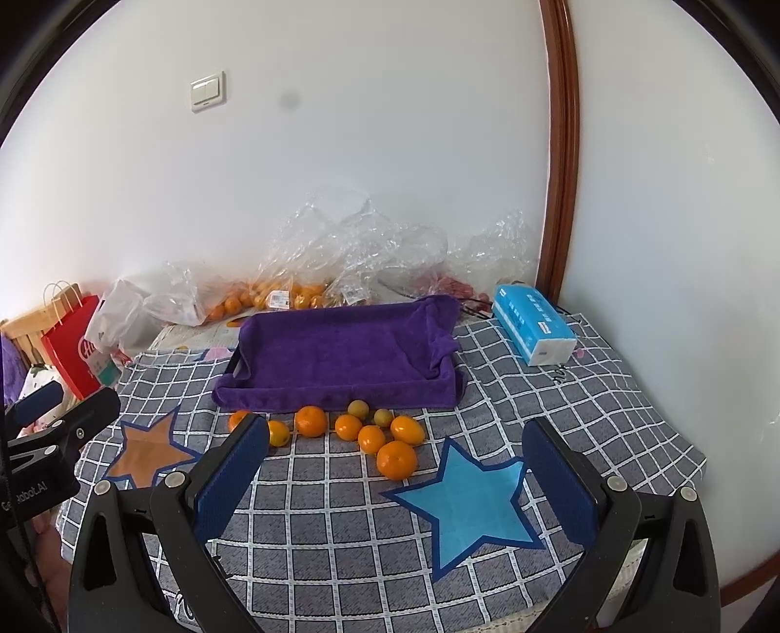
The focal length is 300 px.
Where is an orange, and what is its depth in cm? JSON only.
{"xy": [396, 460], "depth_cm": 28.9}
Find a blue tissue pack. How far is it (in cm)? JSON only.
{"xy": [537, 330], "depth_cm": 41.4}
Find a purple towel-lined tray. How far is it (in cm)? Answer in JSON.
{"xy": [388, 357], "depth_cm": 46.7}
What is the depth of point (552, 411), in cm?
35.8
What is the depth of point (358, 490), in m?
0.29
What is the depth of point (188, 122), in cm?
43.1
